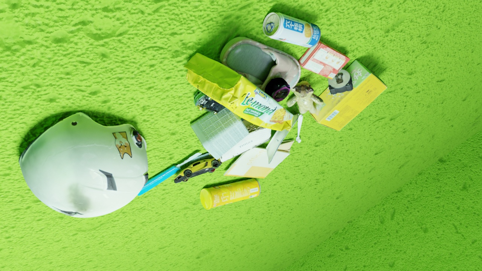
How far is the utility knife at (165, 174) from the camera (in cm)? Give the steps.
Opposite edges: (137, 194), (201, 153)
True span parallel to the image plane ≈ 21.3 cm
Span in pixels = √((201 − 137)² + (194 − 153)²) = 76 px
Focal length ≈ 350 px
Distance from the camera = focal length × true span ÷ span in pixels = 350 × 21.3 ÷ 76 = 98.1 cm
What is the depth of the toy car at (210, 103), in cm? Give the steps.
Opposite edges: (194, 93), (221, 110)
True span parallel to the image plane ≈ 7.6 cm
Span in pixels = √((221 − 194)² + (110 − 93)²) = 32 px
Distance from the camera = focal length × true span ÷ span in pixels = 350 × 7.6 ÷ 32 = 83.1 cm
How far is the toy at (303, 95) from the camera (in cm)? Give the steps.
Opposite edges: (292, 88), (321, 106)
True span parallel to the image plane ≈ 9.7 cm
Span in pixels = √((321 − 292)² + (106 − 88)²) = 34 px
Distance from the camera = focal length × true span ÷ span in pixels = 350 × 9.7 ÷ 34 = 99.9 cm
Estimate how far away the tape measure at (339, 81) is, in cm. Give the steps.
Opposite edges: (328, 83), (351, 79)
True span parallel to the image plane ≈ 6.8 cm
Span in pixels = √((351 − 328)² + (83 − 79)²) = 23 px
Distance from the camera = focal length × true span ÷ span in pixels = 350 × 6.8 ÷ 23 = 103.5 cm
